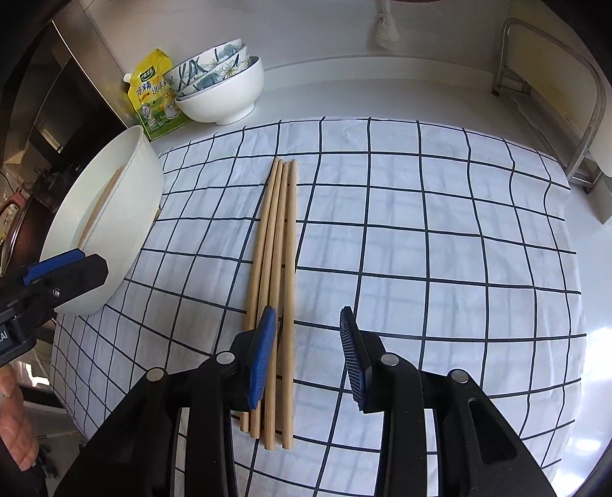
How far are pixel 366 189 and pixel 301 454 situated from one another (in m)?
0.204

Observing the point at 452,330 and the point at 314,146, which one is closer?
the point at 452,330

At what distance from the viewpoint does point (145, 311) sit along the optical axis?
184 mm

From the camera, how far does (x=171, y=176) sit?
26.3 cm

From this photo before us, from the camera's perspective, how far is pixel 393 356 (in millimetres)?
76

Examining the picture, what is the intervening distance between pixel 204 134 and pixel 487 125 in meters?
0.403

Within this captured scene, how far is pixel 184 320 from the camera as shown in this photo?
0.559ft

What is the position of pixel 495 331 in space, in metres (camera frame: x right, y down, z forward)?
(0.127, 0.048, 0.116)

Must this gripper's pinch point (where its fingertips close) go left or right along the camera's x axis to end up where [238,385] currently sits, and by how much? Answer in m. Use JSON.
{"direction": "left", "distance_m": 0.025}

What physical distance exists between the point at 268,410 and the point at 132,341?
0.156m

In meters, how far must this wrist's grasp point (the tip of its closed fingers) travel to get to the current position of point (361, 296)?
0.042

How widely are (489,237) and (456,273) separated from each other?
0.152 ft

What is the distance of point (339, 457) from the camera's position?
0.108 m

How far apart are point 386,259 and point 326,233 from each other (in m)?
0.049

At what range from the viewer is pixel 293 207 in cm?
18.9

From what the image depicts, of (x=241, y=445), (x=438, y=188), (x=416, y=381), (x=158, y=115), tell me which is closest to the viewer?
(x=416, y=381)

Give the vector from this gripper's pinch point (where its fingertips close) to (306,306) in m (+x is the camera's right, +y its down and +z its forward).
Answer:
(-0.002, -0.006, 0.027)

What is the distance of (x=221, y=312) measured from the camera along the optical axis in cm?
16.7

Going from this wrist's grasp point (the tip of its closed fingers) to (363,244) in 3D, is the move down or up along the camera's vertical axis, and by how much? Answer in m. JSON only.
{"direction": "up", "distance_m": 0.048}

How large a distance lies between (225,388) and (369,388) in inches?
1.88

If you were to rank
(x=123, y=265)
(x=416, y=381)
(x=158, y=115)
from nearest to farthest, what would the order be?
(x=416, y=381)
(x=123, y=265)
(x=158, y=115)

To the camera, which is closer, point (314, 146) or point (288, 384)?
point (288, 384)

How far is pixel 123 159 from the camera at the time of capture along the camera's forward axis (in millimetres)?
282

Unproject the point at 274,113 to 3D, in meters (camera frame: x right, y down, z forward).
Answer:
(-0.047, -0.204, 0.278)

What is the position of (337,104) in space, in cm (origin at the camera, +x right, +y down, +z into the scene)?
(3.8, -20.4, 25.8)

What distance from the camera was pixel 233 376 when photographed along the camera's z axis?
0.071 meters

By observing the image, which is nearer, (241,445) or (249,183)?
(241,445)
